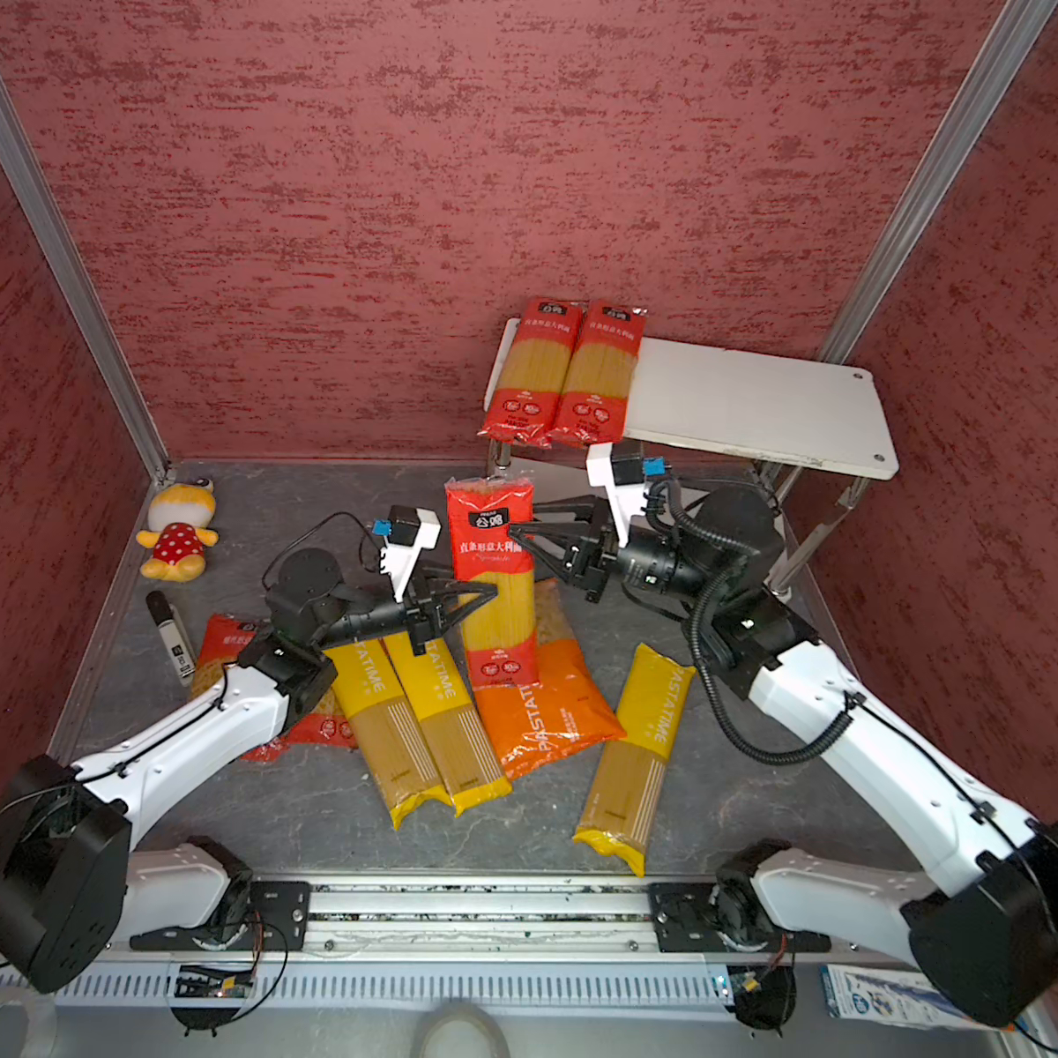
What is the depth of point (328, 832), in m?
0.821
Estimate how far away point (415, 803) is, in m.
0.800
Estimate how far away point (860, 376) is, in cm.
86.9
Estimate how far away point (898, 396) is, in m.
0.930
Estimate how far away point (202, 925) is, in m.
0.623
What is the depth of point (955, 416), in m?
0.830
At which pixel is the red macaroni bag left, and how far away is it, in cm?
(325, 725), 87.0 cm
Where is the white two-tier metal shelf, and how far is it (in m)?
(769, 413), 1.327 m
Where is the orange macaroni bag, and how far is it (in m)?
(563, 711), 0.882 m
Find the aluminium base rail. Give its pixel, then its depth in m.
(401, 945), 0.742 m
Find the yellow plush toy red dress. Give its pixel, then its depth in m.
(179, 534), 1.044 m
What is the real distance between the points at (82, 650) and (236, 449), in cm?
44.8
